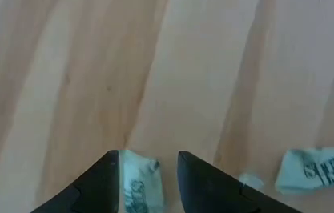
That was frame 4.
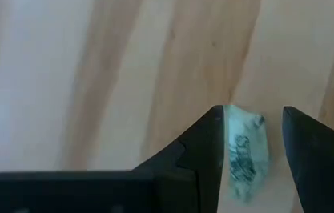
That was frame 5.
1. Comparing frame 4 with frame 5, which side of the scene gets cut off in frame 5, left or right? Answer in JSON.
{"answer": "right"}
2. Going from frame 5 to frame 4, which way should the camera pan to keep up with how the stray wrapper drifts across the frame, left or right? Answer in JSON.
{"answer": "left"}
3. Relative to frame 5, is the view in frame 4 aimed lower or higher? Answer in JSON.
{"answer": "higher"}
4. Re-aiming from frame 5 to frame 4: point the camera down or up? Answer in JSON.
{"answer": "up"}
